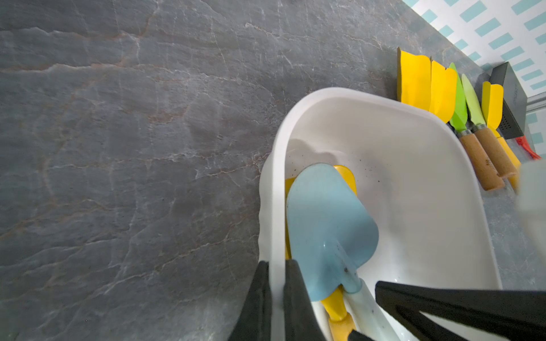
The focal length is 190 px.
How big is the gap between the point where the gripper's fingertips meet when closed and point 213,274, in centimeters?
5.4

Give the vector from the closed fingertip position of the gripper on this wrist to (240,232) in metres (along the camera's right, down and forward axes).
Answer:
(-0.024, -0.006, 0.045)

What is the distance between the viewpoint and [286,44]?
7.60 inches

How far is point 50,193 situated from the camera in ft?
0.34

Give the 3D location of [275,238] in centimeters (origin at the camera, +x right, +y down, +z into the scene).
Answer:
(0.1, 2.9, 8.2)

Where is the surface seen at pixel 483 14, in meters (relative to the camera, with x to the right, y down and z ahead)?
(0.402, -0.274, 0.364)

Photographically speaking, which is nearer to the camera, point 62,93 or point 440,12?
point 62,93

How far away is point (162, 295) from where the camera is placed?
114mm

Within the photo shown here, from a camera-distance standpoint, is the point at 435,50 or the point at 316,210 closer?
the point at 316,210

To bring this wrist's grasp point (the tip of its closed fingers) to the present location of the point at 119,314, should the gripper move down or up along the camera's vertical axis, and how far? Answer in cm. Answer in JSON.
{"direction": "down", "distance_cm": 2.6}

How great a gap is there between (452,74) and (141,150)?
16.48 inches

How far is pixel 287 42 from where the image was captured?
0.19m

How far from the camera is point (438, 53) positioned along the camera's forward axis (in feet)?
1.16

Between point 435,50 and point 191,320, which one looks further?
point 435,50

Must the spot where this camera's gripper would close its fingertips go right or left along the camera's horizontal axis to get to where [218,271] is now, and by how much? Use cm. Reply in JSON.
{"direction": "left", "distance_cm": 3.8}

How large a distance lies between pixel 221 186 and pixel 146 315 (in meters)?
0.08

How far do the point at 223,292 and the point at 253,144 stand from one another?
102 mm

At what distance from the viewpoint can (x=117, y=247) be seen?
11.0 centimetres

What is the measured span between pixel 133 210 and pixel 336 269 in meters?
0.13

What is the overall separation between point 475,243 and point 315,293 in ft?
0.42

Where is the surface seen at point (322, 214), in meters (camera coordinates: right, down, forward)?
(0.032, 0.029, 0.125)

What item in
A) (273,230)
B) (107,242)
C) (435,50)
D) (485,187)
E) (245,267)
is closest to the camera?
(273,230)

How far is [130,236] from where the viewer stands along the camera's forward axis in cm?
11.3

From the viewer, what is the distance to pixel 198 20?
157mm

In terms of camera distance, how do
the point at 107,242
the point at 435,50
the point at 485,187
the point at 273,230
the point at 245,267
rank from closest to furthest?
the point at 273,230
the point at 107,242
the point at 245,267
the point at 485,187
the point at 435,50

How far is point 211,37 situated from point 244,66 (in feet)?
0.11

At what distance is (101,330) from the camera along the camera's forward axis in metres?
0.10
